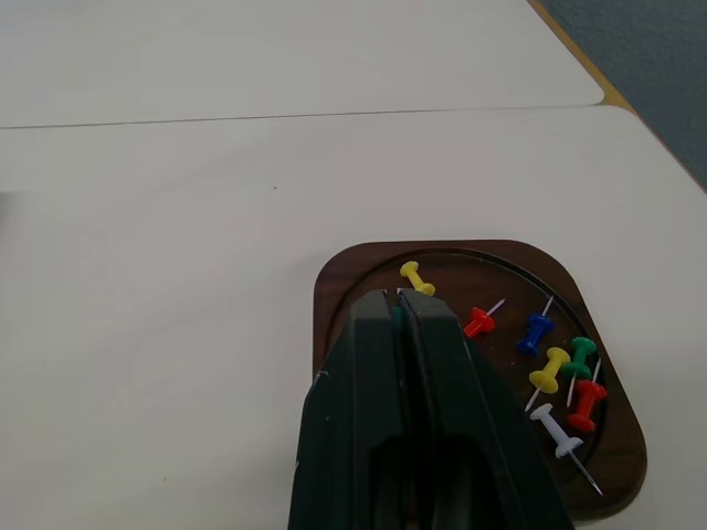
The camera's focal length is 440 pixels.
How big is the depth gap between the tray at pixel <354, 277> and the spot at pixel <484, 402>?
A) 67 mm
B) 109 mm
B
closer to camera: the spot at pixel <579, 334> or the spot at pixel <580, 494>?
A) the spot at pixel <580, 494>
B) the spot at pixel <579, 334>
A
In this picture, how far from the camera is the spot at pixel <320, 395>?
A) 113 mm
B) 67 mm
B
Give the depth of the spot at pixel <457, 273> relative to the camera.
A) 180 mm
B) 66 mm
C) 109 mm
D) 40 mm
A
